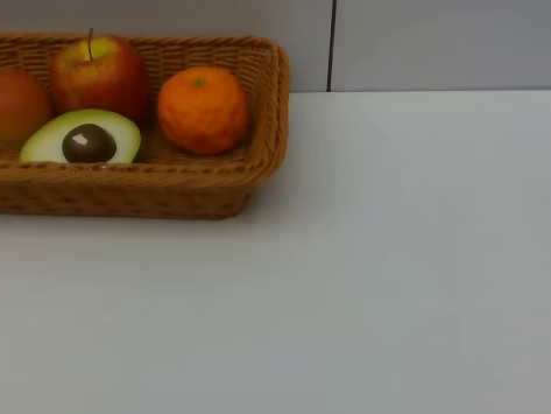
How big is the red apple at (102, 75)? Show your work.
Actual size ≈ 7.9 cm
Opposite edges: (50, 68), (148, 82)
Apparent size = √((148 - 50)² + (82 - 68)²) = 99 px
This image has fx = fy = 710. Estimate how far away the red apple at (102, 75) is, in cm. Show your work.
Depth = focal length × actual size / apparent size = 710 × 7.9 / 99 = 56.7 cm
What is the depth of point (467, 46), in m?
0.658
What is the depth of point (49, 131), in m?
0.568
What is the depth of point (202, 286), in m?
0.518
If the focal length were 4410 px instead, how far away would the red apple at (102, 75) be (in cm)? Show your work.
Depth = focal length × actual size / apparent size = 4410 × 7.9 / 99 = 351.9 cm
